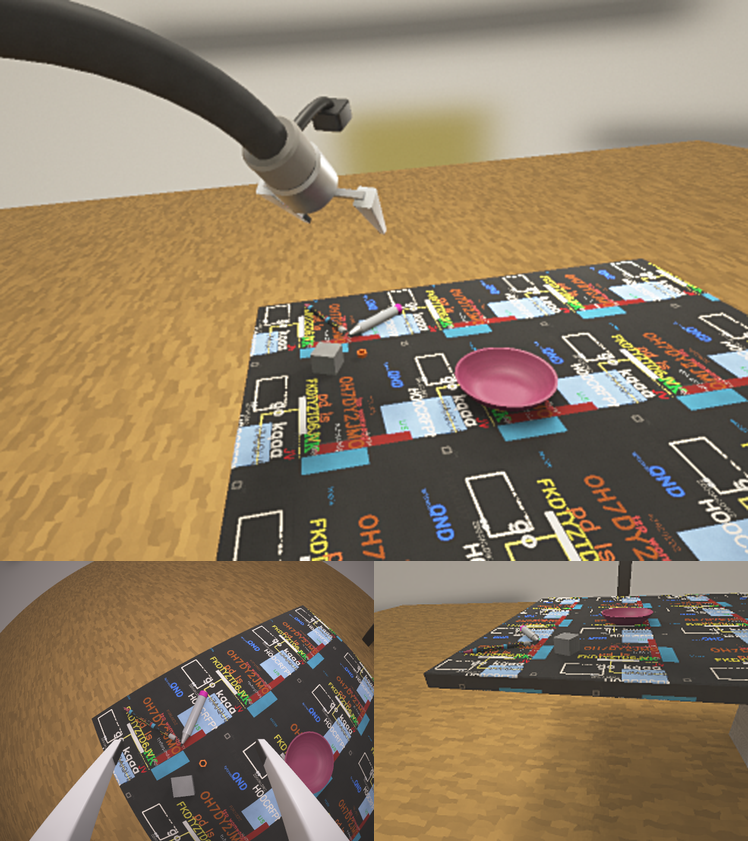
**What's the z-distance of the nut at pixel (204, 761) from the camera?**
30.0 cm

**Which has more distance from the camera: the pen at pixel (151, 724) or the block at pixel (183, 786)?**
the pen

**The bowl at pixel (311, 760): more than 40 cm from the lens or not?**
no

